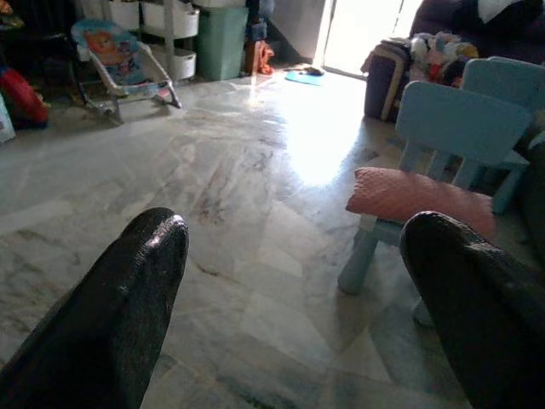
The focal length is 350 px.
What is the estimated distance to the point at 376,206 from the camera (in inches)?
40.54

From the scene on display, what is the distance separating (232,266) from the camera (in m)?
1.19

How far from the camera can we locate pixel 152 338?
3.10 inches

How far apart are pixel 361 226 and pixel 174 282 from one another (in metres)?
0.98

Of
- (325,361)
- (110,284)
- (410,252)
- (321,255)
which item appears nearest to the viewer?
(110,284)

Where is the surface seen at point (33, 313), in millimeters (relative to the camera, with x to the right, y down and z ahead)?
(-670, 297, 955)

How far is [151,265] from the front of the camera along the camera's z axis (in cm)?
7.6

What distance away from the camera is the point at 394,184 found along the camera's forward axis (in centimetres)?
107.3

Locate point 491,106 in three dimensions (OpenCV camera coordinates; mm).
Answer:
(628, -287, 1022)

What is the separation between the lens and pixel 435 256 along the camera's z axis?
0.291ft

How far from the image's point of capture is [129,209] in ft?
4.45

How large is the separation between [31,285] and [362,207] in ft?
3.28

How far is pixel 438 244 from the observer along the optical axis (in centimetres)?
8.7

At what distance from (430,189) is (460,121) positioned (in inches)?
8.96

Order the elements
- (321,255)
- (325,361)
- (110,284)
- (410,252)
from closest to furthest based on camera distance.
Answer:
(110,284) < (410,252) < (325,361) < (321,255)

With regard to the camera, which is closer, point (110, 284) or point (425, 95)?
point (110, 284)

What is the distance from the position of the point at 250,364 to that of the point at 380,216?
0.55 metres

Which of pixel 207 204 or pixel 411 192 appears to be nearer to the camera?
pixel 411 192

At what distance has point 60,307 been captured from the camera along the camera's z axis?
0.06m

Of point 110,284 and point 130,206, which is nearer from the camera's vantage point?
point 110,284

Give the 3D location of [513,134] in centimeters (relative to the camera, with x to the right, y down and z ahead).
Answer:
(69.1, -20.7, 102.0)

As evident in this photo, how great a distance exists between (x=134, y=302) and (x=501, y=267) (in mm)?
73

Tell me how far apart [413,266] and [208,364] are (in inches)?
36.44
